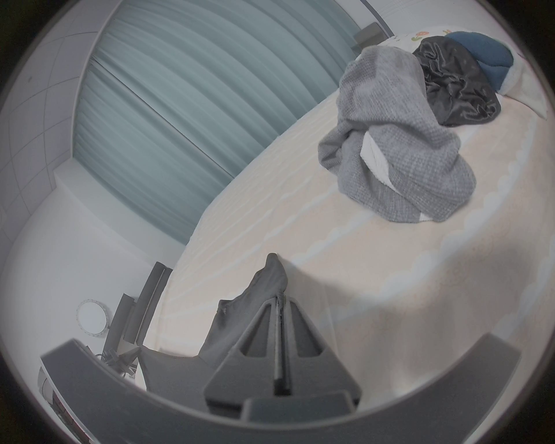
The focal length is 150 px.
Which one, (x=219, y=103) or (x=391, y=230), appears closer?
(x=391, y=230)

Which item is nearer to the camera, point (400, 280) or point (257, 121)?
point (400, 280)

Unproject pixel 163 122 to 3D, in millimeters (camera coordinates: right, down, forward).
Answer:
(-1047, -917, 1001)

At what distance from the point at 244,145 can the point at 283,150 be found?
81.8 cm

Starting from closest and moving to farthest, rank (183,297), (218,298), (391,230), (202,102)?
(391,230) → (218,298) → (183,297) → (202,102)

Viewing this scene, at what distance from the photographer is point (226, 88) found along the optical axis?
87.6cm

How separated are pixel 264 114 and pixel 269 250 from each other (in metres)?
1.203

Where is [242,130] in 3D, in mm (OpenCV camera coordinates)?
(-294, -767, 1111)

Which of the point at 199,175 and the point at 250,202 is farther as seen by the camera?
the point at 199,175

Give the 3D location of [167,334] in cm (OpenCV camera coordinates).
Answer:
(-36.5, 37.2, 35.0)

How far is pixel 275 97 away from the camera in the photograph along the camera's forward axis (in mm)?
936

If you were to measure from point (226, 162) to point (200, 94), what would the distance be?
2.103 ft

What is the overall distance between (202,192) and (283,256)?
5.352 feet

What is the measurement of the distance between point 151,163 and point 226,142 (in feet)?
3.157

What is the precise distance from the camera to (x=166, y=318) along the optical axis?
437mm

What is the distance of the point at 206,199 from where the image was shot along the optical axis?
161.0cm

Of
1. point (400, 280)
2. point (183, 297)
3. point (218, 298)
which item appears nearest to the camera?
point (400, 280)

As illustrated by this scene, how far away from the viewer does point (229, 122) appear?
42.05 inches

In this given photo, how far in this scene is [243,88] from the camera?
2.894ft

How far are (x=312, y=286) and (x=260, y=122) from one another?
1284 mm

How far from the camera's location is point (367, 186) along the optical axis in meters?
0.133

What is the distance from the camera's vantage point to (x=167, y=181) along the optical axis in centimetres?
144.5

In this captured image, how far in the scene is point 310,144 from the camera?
1.238 ft
